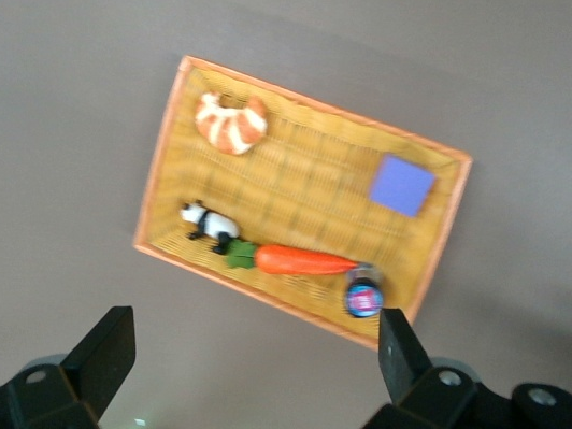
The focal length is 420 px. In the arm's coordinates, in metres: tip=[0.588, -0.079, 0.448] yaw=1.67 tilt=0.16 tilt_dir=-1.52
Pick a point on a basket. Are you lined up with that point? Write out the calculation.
Basket: pixel (295, 191)
Spot straight below the gripper: (325, 193)
Error right in the picture ≈ -0.045 m
Error up in the picture ≈ 0.002 m
Picture right, in the arm's axes = (cos(yaw), sin(yaw)) = (cos(1.67), sin(1.67)) = (-0.099, 0.995)
Picture up, in the arm's axes = (-sin(yaw), cos(yaw)) = (-0.995, -0.099)
Move = error right · picture right + error up · picture up = -0.045 · (-0.099, 0.995) + 0.002 · (-0.995, -0.099) = (0.002, -0.045) m
Goal = tip + move = (0.588, -0.079) + (0.002, -0.045) = (0.590, -0.124) m
Distance to move = √(0.002² + (-0.045)²) = 0.045 m
Lined up (within 0.02 m)? 0.045 ≥ 0.02, so no
